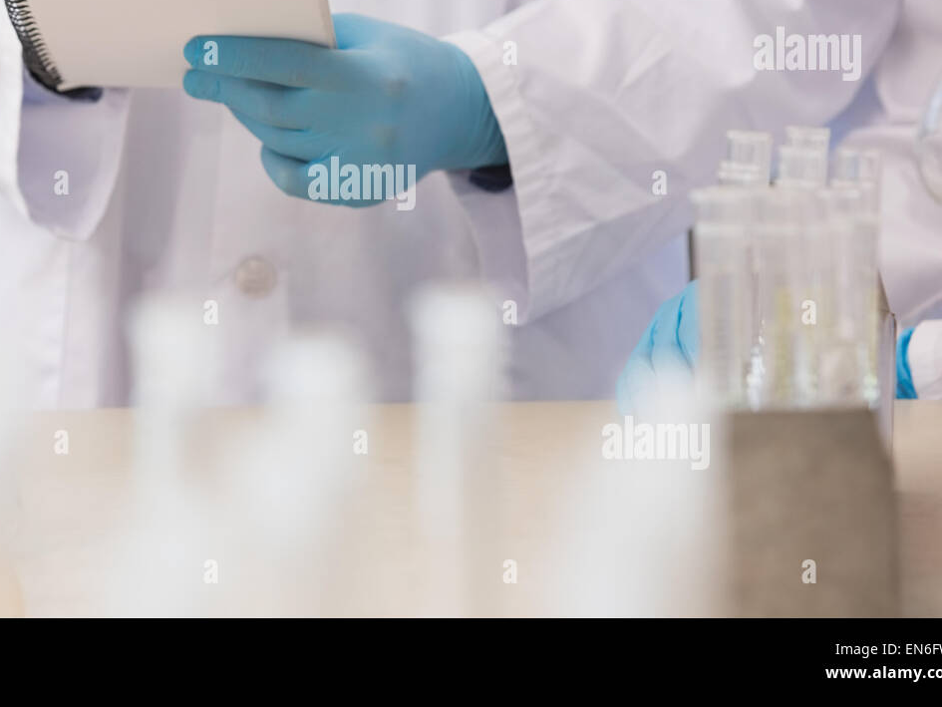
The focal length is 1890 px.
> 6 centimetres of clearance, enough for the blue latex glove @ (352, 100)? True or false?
False
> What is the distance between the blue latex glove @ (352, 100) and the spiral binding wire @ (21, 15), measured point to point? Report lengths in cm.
Roughly 21.2 centimetres
